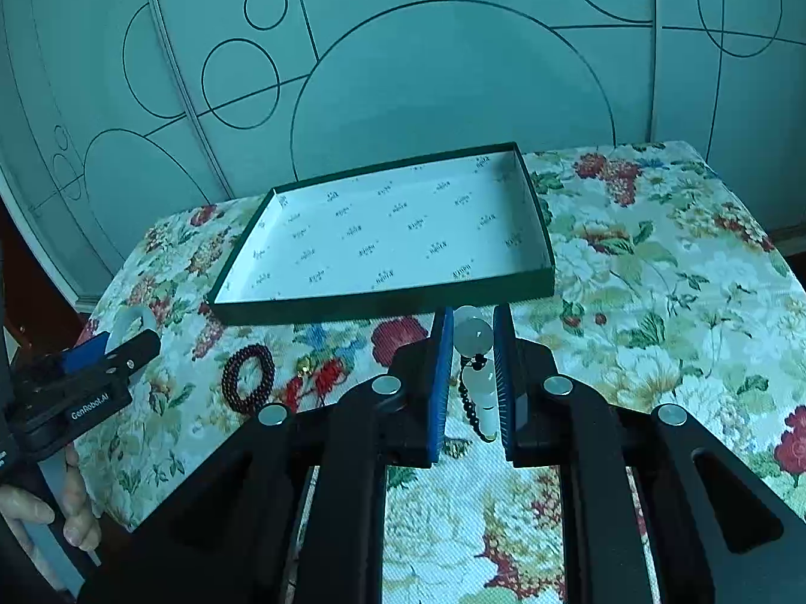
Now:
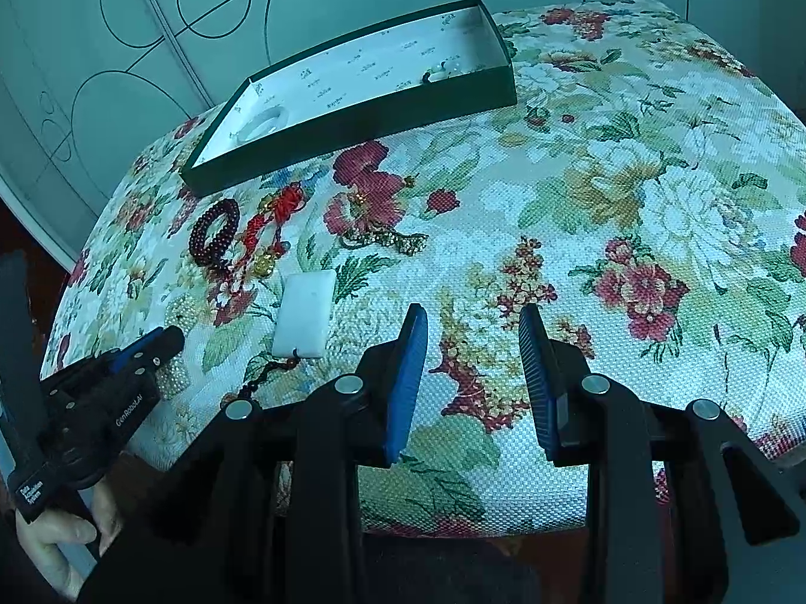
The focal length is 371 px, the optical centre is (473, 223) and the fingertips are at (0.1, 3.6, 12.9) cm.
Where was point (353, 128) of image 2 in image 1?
[392, 306]
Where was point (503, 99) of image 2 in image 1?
[541, 292]
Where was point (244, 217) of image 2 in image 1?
[280, 371]
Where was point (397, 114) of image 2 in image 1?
[437, 298]
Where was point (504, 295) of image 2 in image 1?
[536, 501]
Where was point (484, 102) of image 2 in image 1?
[523, 295]
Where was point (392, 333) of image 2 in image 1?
[442, 524]
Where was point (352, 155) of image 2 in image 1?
[390, 330]
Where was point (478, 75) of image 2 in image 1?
[521, 275]
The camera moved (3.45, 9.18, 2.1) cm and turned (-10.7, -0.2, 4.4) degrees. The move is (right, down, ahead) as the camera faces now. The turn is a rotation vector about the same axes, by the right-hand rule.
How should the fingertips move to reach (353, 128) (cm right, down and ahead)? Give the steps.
Match in image 1: (392, 306)
Lens distortion: too large to triangulate
Depth ≈ 27.6 cm
Right of the camera ≈ -9.5 cm
Down from the camera ≈ -7.5 cm
Offset = (right, down, depth) - fingertips = (-9.5, -7.5, 27.6) - (0.1, 3.6, 12.9) = (-9.6, -11.1, 14.7) cm
If I closed now, would that point be between the fingertips? no
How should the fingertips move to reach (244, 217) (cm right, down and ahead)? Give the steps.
Match in image 1: (280, 371)
Lens distortion: too large to triangulate
Depth ≈ 26.4 cm
Right of the camera ≈ -19.0 cm
Down from the camera ≈ -0.5 cm
Offset = (right, down, depth) - fingertips = (-19.0, -0.5, 26.4) - (0.1, 3.6, 12.9) = (-19.1, -4.1, 13.5) cm
If I closed now, would that point be between the fingertips? no
